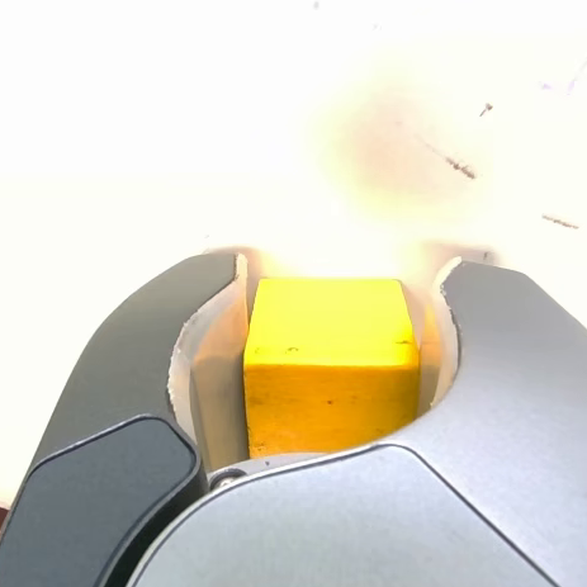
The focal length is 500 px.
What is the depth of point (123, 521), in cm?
6.3
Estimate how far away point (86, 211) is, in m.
0.143
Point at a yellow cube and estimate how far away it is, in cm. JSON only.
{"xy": [330, 354], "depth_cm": 11.0}
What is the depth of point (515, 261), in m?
0.134
